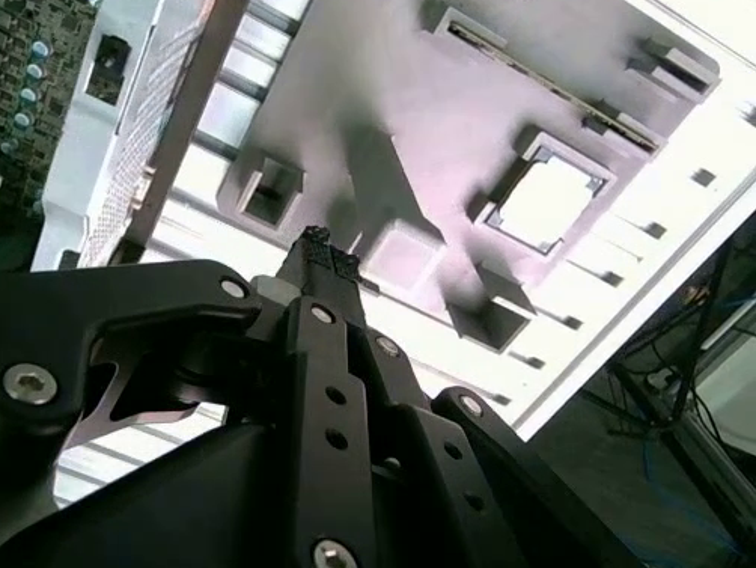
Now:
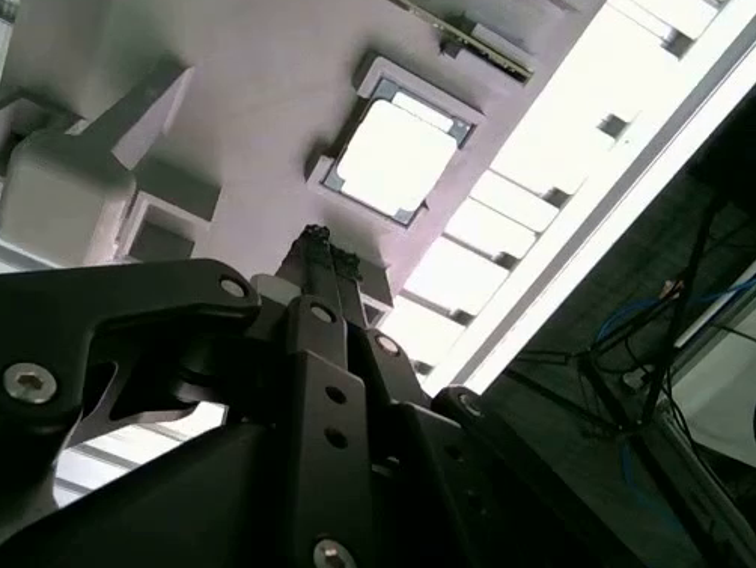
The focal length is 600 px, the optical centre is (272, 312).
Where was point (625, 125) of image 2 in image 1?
[714, 178]
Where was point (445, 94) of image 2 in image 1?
[586, 158]
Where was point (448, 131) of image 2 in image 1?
[586, 185]
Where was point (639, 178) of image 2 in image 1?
[722, 216]
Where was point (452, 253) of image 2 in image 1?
[571, 273]
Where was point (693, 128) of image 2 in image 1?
out of view
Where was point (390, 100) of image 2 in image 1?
[546, 162]
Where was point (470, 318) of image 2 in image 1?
[580, 324]
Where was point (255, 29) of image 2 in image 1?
[446, 109]
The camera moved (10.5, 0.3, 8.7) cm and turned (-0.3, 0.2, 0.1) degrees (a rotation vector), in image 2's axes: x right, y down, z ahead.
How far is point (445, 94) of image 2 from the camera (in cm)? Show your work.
Same point in image 1: (586, 158)
Lens distortion: small
Corrected for the turn = (586, 158) rotated by (0.3, -0.2, -0.1) degrees = (583, 154)
Disparity in x = 583 − 445 = 138 px
Pixels from centre = 583 − 272 = 311 px
Depth = (focal length × move right − pixels from centre × move ahead) / disparity = (600 × 10.5 − 311 × 8.7) / 138 = (6300 − 2705.7) / 138 = 3594.3 / 138 = 26.0 cm
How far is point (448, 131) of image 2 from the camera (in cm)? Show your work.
Same point in image 1: (586, 185)
Lens distortion: small
Corrected for the turn = (586, 185) rotated by (0.3, -0.2, -0.1) degrees = (583, 181)
Disparity in x = 583 − 448 = 135 px
Pixels from centre = 583 − 272 = 311 px
Depth = (focal length × move right − pixels from centre × move ahead) / disparity = (600 × 10.5 − 311 × 8.7) / 135 = (6300 − 2705.7) / 135 = 3594.3 / 135 = 26.6 cm
